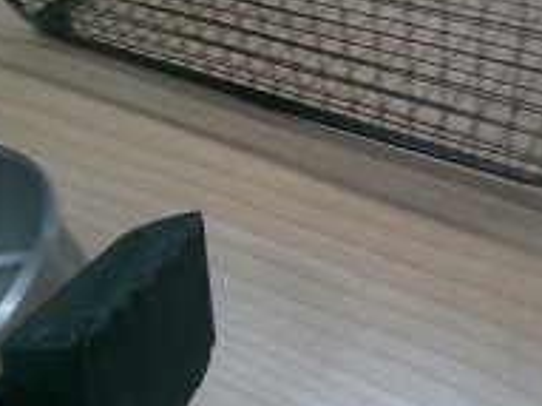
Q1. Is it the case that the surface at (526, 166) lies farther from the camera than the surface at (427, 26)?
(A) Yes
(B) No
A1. B

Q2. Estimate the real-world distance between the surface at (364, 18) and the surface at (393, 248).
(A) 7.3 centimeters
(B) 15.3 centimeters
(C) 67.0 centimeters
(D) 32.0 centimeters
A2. B

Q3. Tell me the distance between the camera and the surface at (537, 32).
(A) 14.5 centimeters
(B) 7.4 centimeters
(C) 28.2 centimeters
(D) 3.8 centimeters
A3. C

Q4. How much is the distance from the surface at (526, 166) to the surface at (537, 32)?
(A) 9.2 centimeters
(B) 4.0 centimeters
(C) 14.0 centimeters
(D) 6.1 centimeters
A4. A

